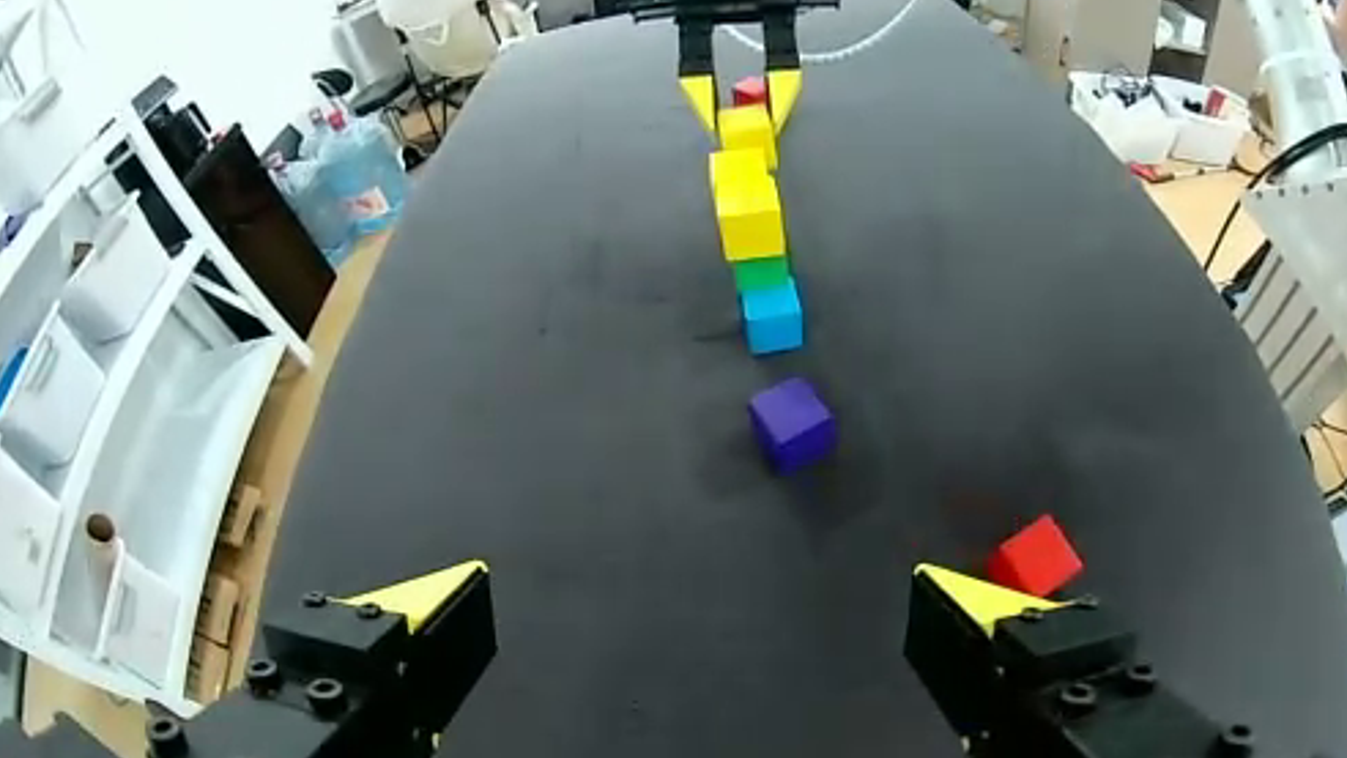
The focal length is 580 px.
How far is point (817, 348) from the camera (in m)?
0.33
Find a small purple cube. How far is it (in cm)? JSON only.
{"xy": [789, 417], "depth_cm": 26.8}
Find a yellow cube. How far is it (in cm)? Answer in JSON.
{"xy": [754, 233], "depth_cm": 28.1}
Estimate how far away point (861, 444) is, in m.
0.28
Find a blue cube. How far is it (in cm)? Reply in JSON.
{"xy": [770, 310], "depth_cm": 31.0}
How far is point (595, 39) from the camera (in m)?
0.72
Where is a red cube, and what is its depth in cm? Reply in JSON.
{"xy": [1033, 562], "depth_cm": 20.3}
